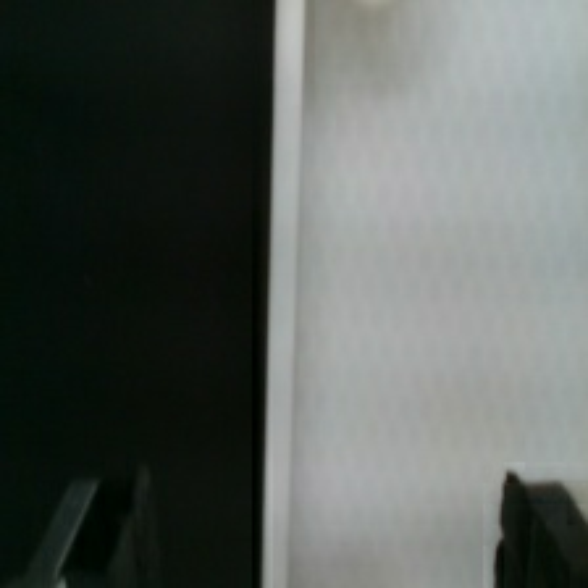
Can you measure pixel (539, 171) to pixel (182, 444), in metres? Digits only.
0.123
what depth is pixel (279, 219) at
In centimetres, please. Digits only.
11.2
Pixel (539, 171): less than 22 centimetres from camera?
Yes
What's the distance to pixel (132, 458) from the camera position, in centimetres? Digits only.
14.2
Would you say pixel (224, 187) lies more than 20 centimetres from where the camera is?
No
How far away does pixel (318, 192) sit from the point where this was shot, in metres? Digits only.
0.128
